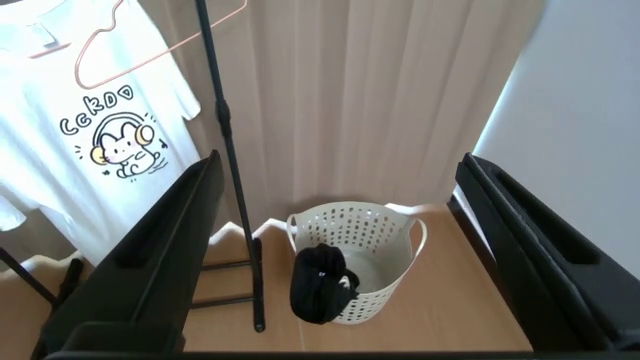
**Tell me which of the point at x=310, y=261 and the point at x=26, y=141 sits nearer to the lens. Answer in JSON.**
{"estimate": "point at x=26, y=141"}

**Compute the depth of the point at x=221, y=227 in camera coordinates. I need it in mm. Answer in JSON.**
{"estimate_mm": 1465}

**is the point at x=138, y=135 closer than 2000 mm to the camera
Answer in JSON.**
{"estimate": true}

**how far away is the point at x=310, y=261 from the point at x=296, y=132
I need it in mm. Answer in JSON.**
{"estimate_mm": 441}

